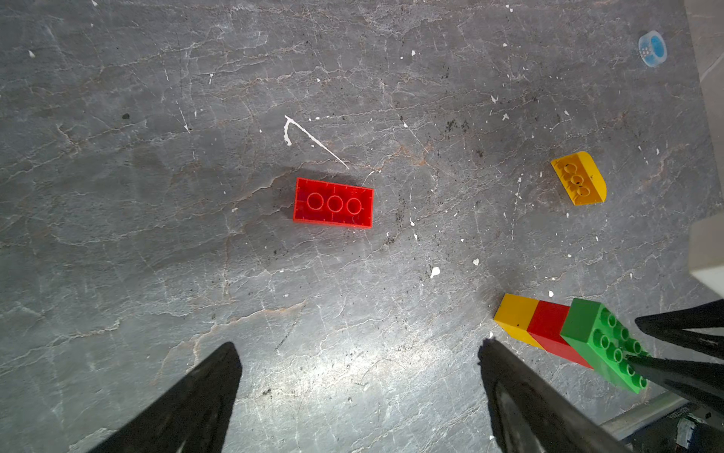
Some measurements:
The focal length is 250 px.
[request] Does the point at (396, 220) lie farther from the camera than the point at (572, 266)?
[reply] no
[request] What's the range from the camera to the point at (137, 163) in inches? Tell me briefly.
[reply] That's 7.2 in.
[request] Estimate how far from the lens the point at (159, 159) is. (in inches) Tell me briefly.
[reply] The camera is 7.4 in from the point at (159, 159).
[request] Give the depth of the point at (414, 51) relative to the camera. (in inches) Tell me briefly.
[reply] Somewhere near 10.7 in.
[request] I'd like the distance from the camera to the point at (620, 99). (in inches) Tell me briefly.
[reply] Roughly 15.2 in from the viewpoint.
[request] Where along the depth axis is the point at (138, 420), counting from the camera in inches? Tell me briefly.
[reply] Maybe 2.4 in.
[request] Between the point at (396, 220) and the point at (620, 99), what's the distance in inches? Tell me briefly.
[reply] Roughly 16.8 in in a straight line.
[request] How far from the point at (159, 159) is the point at (572, 266) in inches? Tell me briefly.
[reply] I'd say 17.4 in.
